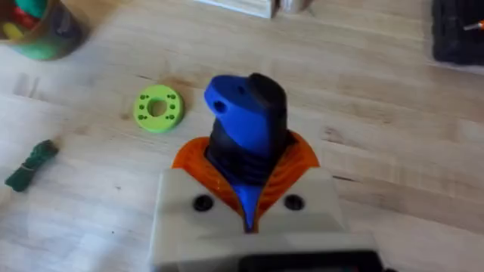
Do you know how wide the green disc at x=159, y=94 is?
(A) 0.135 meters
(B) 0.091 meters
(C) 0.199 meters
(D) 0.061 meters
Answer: (B) 0.091 meters
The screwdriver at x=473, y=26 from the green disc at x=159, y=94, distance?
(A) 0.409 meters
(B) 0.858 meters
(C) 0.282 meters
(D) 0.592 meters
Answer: (D) 0.592 meters
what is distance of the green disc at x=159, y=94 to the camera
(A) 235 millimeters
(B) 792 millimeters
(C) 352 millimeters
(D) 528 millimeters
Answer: (D) 528 millimeters
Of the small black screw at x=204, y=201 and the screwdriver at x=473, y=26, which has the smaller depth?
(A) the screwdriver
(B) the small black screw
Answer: (B) the small black screw
